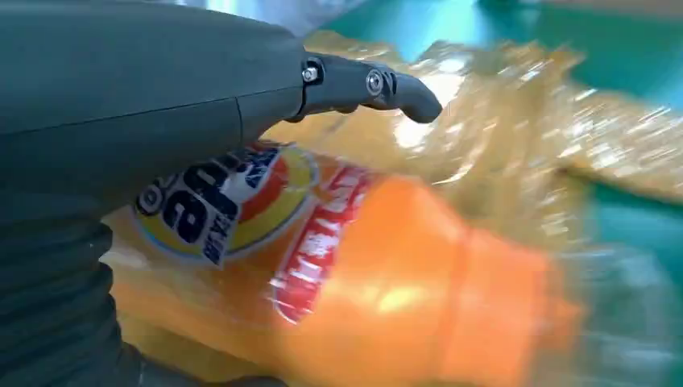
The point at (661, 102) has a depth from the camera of 29.6 cm.
